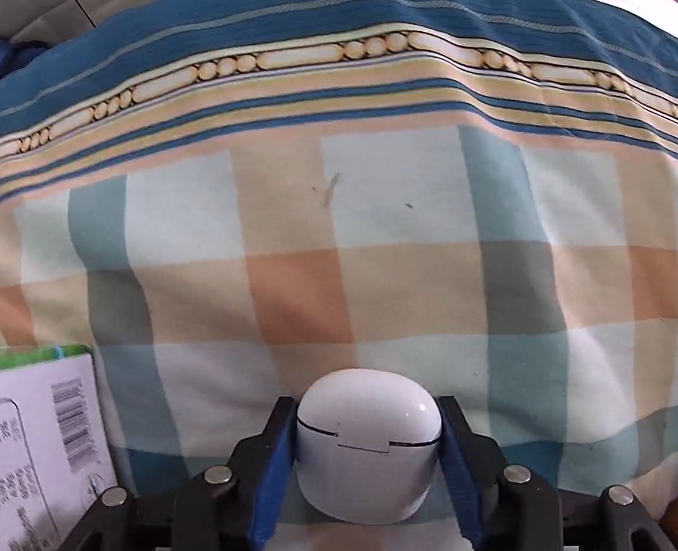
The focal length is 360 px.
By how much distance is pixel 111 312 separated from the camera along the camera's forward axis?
4.25 inches

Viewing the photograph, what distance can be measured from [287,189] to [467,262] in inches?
2.26

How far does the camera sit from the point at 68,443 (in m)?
0.086

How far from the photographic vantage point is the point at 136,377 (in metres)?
0.106

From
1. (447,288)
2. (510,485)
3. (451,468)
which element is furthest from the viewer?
(447,288)

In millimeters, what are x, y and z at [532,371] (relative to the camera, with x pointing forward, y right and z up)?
(97, 60, -29)

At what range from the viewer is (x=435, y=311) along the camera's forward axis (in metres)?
0.102

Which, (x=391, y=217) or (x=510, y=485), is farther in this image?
(x=391, y=217)

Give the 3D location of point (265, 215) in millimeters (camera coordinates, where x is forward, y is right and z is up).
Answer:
(106, -22, 18)

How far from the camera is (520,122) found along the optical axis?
105mm

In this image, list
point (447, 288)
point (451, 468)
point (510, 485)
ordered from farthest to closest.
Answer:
point (447, 288) → point (451, 468) → point (510, 485)

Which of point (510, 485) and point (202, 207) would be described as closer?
point (510, 485)

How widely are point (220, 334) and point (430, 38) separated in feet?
0.398

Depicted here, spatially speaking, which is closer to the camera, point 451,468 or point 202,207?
point 451,468

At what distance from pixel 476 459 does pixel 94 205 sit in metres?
0.146

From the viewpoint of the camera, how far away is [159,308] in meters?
0.107

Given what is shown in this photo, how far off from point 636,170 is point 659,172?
1.4 centimetres

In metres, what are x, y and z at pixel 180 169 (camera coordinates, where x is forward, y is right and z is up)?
(0.109, -0.053, 0.036)

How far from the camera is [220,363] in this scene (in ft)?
0.345

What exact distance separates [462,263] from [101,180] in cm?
12.9

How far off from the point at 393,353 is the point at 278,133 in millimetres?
76

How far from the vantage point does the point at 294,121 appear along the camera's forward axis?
4.22 inches

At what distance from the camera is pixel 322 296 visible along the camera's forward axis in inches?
4.03
